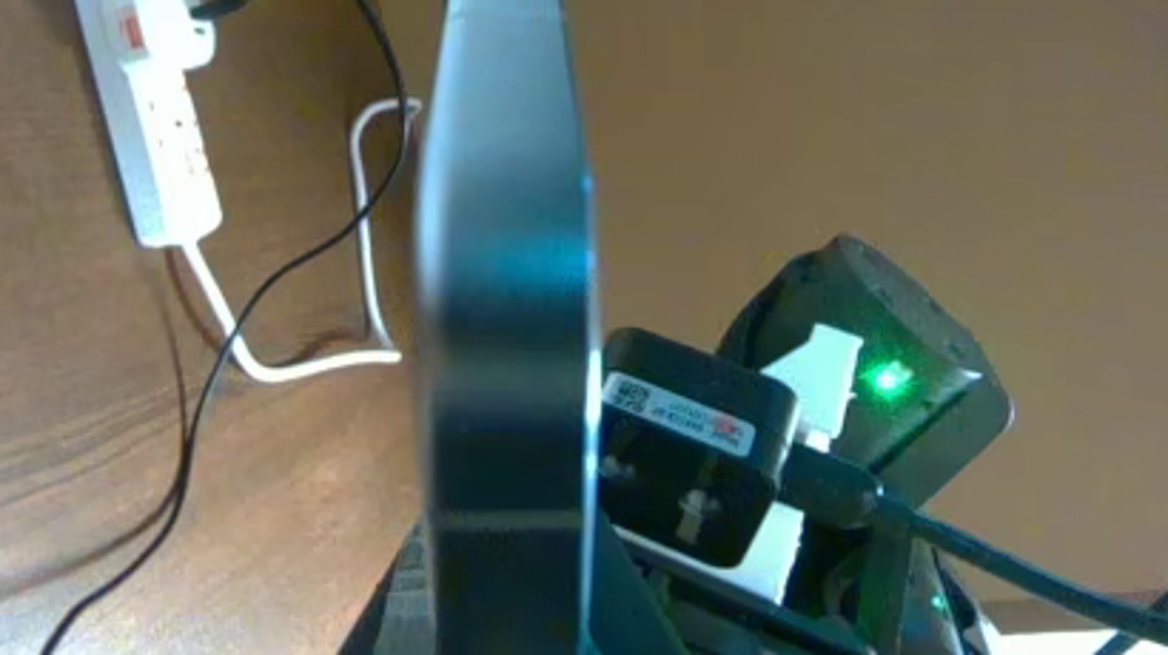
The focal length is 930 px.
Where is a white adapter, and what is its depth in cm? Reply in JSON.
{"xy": [149, 41], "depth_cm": 52.4}
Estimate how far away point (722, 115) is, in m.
0.898
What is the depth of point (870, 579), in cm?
27.8
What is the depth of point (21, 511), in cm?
43.2
